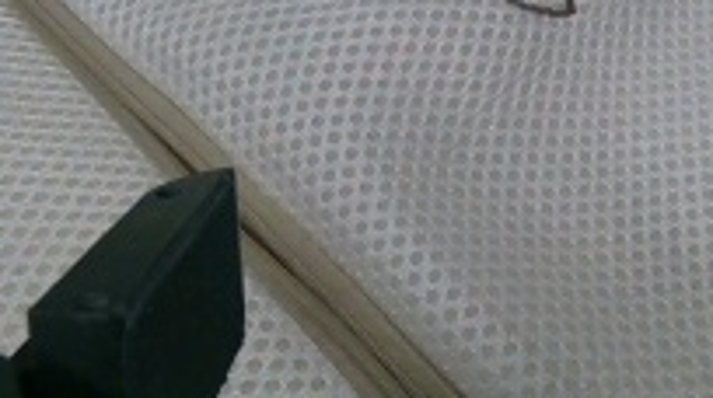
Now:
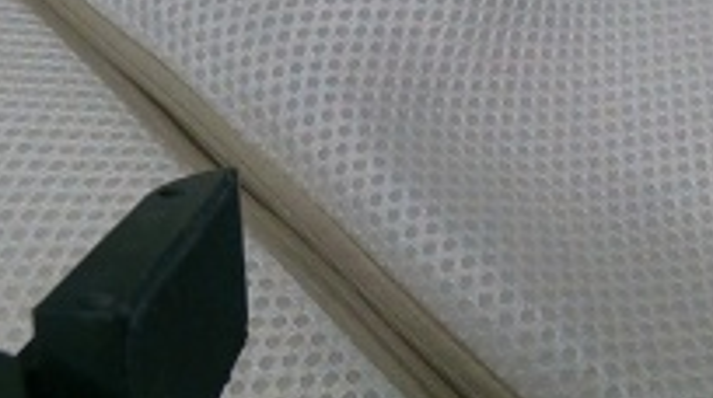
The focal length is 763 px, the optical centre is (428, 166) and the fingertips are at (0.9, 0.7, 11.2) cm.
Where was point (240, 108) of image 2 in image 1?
[259, 161]
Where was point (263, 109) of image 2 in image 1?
[283, 163]
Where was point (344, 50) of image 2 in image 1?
[366, 103]
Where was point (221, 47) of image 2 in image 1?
[242, 96]
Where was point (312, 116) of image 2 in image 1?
[332, 172]
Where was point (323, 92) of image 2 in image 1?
[343, 147]
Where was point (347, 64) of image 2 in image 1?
[369, 118]
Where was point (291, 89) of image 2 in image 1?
[312, 142]
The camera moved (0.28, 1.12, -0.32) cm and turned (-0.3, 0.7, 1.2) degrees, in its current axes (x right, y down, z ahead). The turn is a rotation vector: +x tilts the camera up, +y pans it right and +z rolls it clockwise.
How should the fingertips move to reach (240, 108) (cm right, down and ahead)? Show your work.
Same point in image 1: (259, 161)
Lens distortion: small
Without the rotation = (259, 161) rotated by (0.3, -0.7, -1.2) degrees = (249, 161)
Parallax in y = 161 - 108 = 53 px
Pixels from centre = 161 - 166 = -5 px
Depth = (focal length * move down - pixels from centre * move ahead) / parallax = (763 * 1.12 - (-5) * (-0.32)) / 53 = (854.56 - 1.6) / 53 = 852.96 / 53 = 16.1 cm
Right of the camera = (x - centre x) * depth / focal length = (240 - 428) * 16.1 / 763 = -4.0 cm
Down from the camera = (y - centre y) * depth / focal length = (108 - 166) * 16.1 / 763 = -1.2 cm
From the fingertips = (right, down, depth) - fingertips = (-4.0, -1.2, 16.1) - (0.9, 0.7, 11.2) = (-4.9, -1.9, 4.9) cm
Between the fingers? no
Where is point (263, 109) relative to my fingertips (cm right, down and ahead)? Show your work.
Same point in image 1: (283, 163)
Lens distortion: small
Without the rotation = (283, 163) rotated by (0.3, -0.7, -1.2) degrees = (273, 162)
Parallax in y = 162 - 109 = 53 px
Pixels from centre = 162 - 166 = -4 px
Depth = (focal length * move down - pixels from centre * move ahead) / parallax = (763 * 1.12 - (-4) * (-0.32)) / 53 = (854.56 - 1.28) / 53 = 853.28 / 53 = 16.1 cm
Right of the camera = (x - centre x) * depth / focal length = (263 - 428) * 16.1 / 763 = -3.5 cm
Down from the camera = (y - centre y) * depth / focal length = (109 - 166) * 16.1 / 763 = -1.2 cm
From the fingertips = (right, down, depth) - fingertips = (-3.5, -1.2, 16.1) - (0.9, 0.7, 11.2) = (-4.4, -1.9, 4.9) cm
Between the fingers? no
